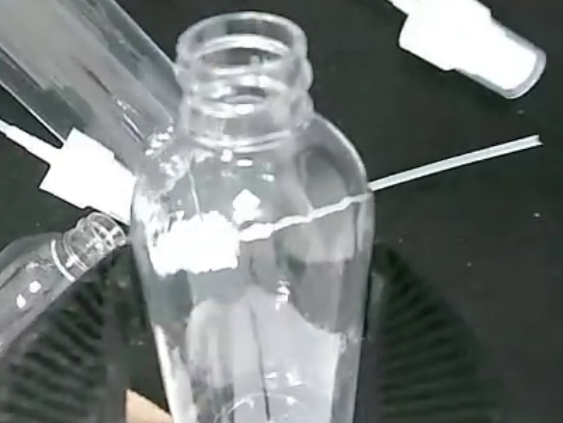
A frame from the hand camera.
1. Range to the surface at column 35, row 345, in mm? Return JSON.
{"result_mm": 102}
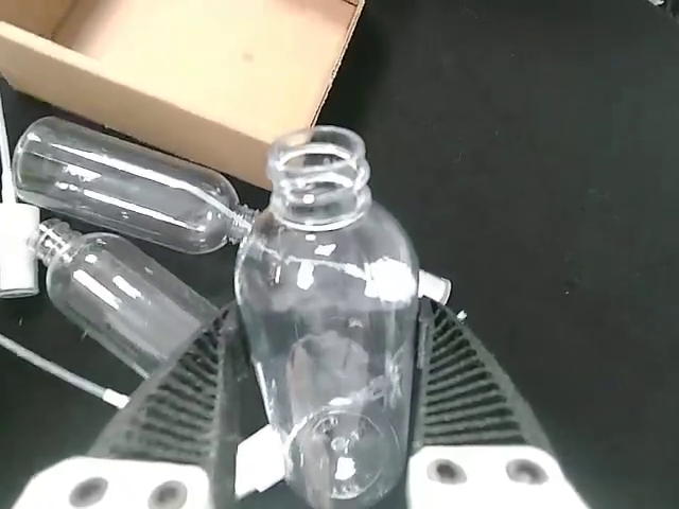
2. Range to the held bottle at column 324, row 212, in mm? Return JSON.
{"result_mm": 106}
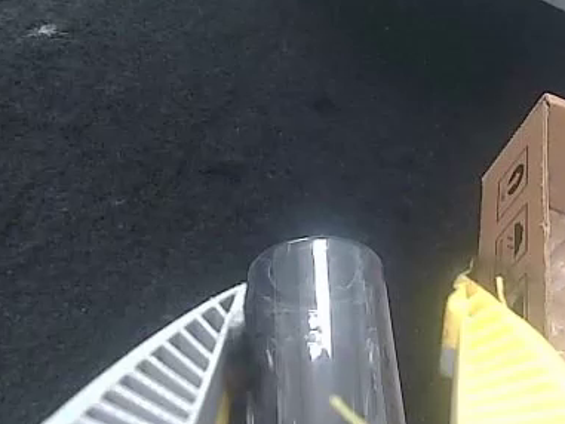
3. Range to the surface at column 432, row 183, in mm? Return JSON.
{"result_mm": 293}
